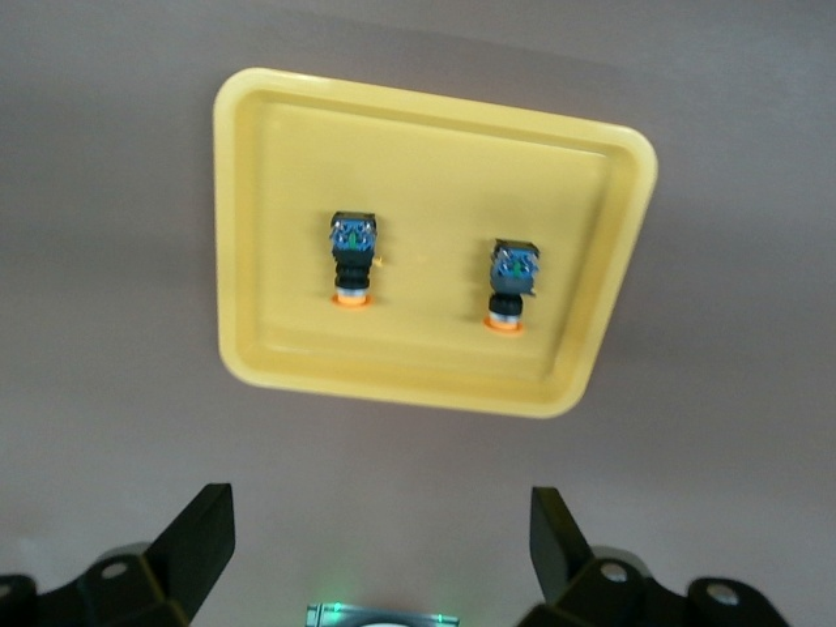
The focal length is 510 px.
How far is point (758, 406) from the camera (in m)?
0.51
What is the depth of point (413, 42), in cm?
36.9
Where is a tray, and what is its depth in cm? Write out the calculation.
Position in the image: (430, 170)
Opposite edges: (216, 221), (622, 281)
Apparent size = sqrt((622 - 216)^2 + (281 - 221)^2) = 410 px
Physical size: about 33.4 cm
Distance = focal length * physical size / apparent size = 510 * 33.4 / 410 = 41.5 cm
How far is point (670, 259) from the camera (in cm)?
44.3
